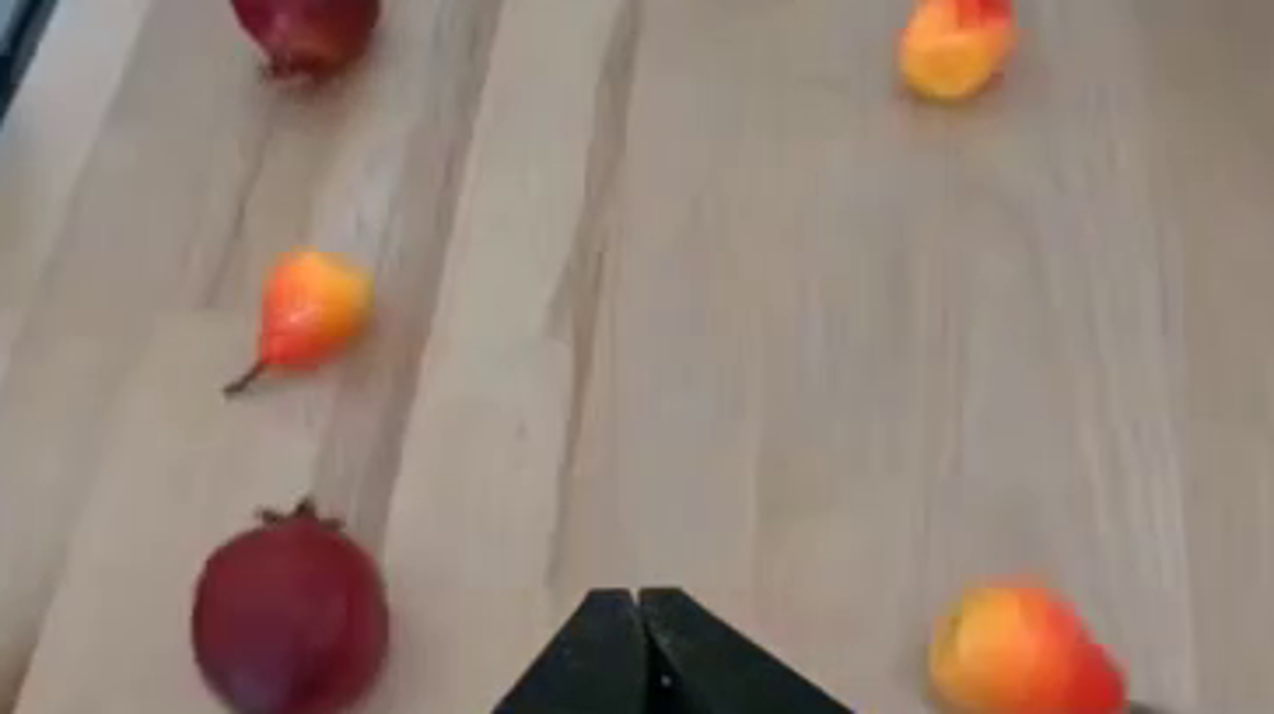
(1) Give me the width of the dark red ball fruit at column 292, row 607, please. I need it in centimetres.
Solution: About 4.7 cm, judging by the image.
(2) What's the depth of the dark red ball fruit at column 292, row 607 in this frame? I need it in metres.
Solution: The camera is 0.245 m from the dark red ball fruit at column 292, row 607.
